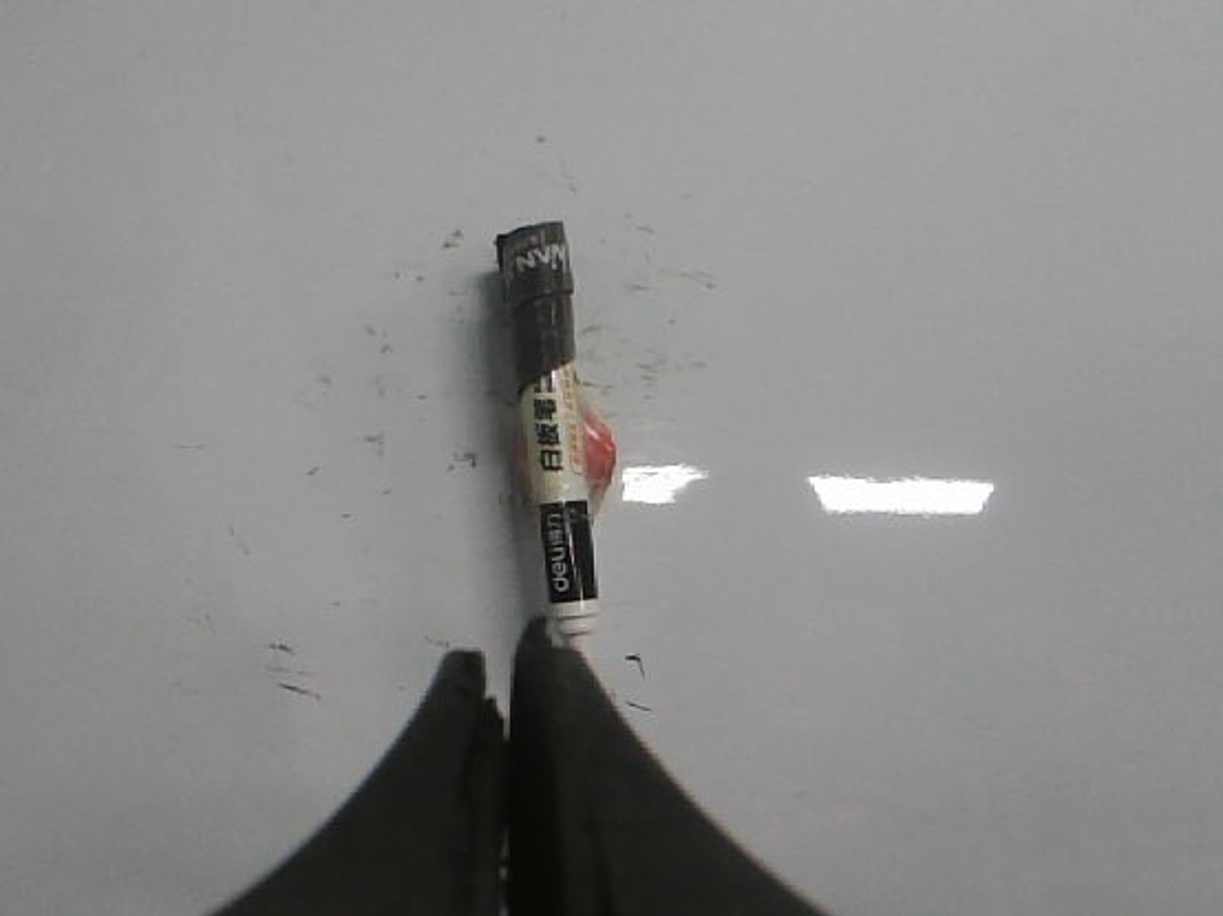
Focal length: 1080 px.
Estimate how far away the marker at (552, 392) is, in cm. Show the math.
Physical size ≈ 11.6 cm
Edges: (529, 227), (586, 636)
Size in pixels = √((586 − 529)² + (636 − 227)²) = 413 px
Distance = focal length × physical size ÷ size in pixels = 1080 × 11.6 ÷ 413 = 30.3 cm
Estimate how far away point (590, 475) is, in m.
0.312
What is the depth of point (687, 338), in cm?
33.0
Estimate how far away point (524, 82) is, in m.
0.338
